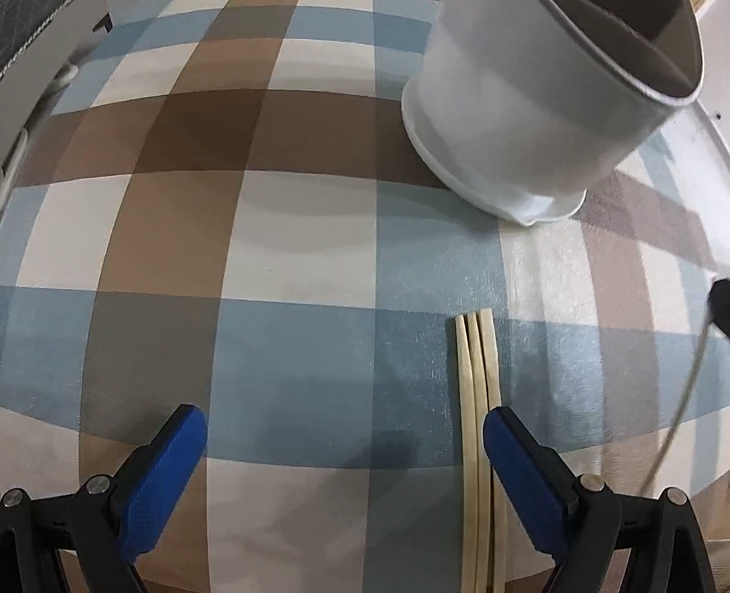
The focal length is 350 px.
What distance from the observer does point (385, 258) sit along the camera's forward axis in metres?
0.149

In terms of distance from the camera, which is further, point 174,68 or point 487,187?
point 174,68

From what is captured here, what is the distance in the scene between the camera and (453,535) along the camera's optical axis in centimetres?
11.8

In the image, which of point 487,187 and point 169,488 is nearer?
point 169,488

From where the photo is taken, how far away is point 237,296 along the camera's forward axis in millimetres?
133

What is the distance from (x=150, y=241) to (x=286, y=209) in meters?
0.064

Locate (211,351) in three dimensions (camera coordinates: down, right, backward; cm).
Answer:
(2.1, -5.9, -12.5)

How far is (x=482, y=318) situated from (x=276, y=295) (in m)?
0.087

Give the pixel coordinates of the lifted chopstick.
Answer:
(685,394)

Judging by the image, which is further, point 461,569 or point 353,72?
point 353,72

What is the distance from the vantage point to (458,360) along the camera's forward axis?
140mm

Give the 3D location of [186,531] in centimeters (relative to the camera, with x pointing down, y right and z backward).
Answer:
(9.2, -6.9, -10.1)

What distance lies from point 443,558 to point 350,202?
162 mm

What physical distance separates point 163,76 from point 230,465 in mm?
228

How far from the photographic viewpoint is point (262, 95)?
169 millimetres

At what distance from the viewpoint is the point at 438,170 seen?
153 mm

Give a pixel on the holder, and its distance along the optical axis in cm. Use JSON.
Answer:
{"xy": [542, 99], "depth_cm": 9.2}

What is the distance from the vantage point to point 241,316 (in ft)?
0.431

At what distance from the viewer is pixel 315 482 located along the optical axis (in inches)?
4.61
